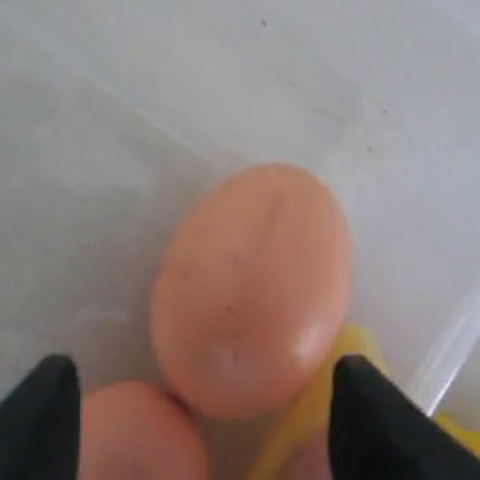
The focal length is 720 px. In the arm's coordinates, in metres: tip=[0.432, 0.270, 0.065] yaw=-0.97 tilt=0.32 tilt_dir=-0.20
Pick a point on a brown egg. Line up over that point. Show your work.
Brown egg: pixel (252, 290)
Spot straight below the gripper: (178, 350)
Offset right in the picture ≈ 0.014 m
Offset up in the picture ≈ 0.013 m
Picture right, in the arm's axes = (cos(yaw), sin(yaw)) = (cos(-0.97), sin(-0.97)) = (0.565, -0.825)
Picture up, in the arm's axes = (-sin(yaw), cos(yaw)) = (0.825, 0.565)
Move = offset right × picture right + offset up × picture up = 0.014 × (0.565, -0.825) + 0.013 × (0.825, 0.565) = (0.019, -0.004) m
New position = tip + move = (0.432, 0.270) + (0.019, -0.004) = (0.451, 0.266) m
Distance to move = √(0.019² + (-0.004)²) = 0.019 m
Lined up before the move (within 0.02 m)? 0.019 < 0.02, so yes
